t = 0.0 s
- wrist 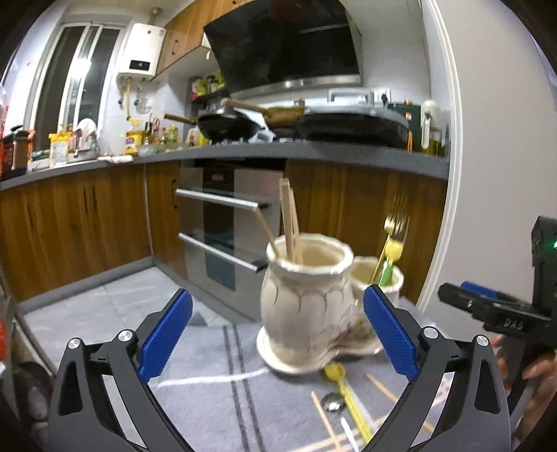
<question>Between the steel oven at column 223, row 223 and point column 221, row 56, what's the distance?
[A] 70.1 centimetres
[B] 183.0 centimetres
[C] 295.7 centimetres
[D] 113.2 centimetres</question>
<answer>D</answer>
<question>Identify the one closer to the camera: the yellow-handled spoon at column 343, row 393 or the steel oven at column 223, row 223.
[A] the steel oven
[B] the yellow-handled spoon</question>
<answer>B</answer>
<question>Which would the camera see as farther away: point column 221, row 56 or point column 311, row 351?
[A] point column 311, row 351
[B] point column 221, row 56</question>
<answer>B</answer>
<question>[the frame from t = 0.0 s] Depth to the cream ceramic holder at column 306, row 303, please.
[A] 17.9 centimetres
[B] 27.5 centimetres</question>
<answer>A</answer>
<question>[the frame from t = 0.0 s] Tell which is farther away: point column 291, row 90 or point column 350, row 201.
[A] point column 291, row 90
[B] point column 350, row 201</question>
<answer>A</answer>
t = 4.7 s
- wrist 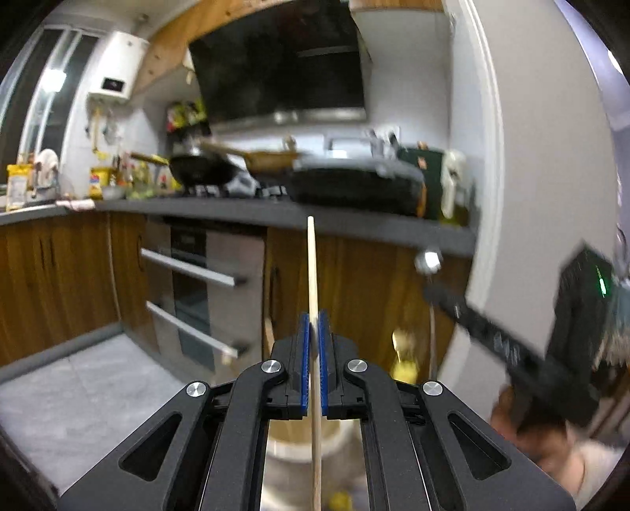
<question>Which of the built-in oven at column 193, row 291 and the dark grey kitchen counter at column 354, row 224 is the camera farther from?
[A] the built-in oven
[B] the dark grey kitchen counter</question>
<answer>A</answer>
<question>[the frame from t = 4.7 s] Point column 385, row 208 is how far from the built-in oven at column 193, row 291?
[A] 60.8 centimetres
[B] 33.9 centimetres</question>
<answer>A</answer>
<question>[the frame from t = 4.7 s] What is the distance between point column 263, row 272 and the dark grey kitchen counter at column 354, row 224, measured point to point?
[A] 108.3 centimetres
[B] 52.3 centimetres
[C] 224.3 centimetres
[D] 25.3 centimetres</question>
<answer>D</answer>
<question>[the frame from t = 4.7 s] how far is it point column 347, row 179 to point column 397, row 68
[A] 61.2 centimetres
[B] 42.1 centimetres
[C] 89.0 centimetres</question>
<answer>C</answer>
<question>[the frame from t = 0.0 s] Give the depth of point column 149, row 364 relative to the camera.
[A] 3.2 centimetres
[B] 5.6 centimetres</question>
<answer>B</answer>
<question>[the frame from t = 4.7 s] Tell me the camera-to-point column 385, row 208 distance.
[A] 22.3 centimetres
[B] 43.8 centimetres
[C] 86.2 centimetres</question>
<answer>B</answer>
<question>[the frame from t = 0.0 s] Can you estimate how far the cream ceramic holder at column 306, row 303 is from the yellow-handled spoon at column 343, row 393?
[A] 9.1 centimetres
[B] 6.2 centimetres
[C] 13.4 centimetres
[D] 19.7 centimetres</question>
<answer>C</answer>
